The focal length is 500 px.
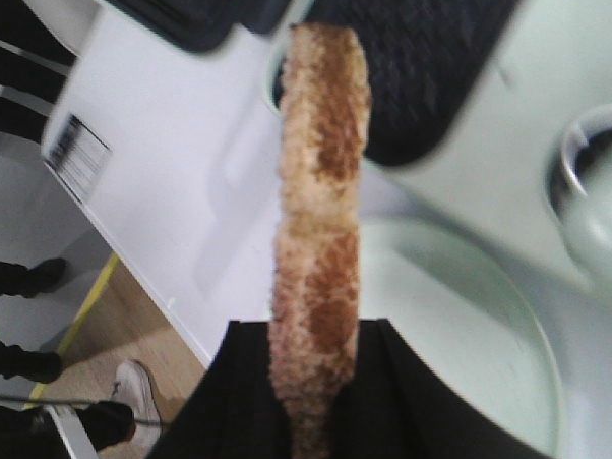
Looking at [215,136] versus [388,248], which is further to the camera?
[215,136]

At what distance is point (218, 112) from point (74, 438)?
343 millimetres

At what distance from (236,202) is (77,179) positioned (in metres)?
0.264

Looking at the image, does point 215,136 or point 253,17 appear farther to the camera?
point 215,136

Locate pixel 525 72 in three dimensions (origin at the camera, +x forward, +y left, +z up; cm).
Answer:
(23.4, -10.1, 7.3)

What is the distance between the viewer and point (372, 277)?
31.7cm

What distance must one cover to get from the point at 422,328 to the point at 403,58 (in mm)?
153

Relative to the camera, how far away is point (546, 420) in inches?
9.47

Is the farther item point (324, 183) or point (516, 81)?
point (516, 81)

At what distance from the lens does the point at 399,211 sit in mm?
324

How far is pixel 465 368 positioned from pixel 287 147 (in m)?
0.227

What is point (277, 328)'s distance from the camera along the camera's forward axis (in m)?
0.084

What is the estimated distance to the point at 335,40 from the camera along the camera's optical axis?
0.267ft

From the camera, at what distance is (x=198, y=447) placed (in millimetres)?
75

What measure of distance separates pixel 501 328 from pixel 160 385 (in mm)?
1534

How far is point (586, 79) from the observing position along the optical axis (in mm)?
218

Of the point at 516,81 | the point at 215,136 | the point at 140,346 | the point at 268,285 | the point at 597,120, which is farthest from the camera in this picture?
the point at 140,346

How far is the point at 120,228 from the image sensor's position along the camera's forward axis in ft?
1.664

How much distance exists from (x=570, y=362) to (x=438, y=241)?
0.282ft

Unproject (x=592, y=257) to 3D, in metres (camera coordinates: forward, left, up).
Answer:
(0.163, -0.092, -0.009)

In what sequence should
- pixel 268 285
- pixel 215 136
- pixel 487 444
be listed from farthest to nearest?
pixel 215 136 → pixel 268 285 → pixel 487 444

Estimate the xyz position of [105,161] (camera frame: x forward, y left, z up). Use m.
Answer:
(0.555, 0.223, 0.076)

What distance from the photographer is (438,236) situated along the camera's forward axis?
284 millimetres
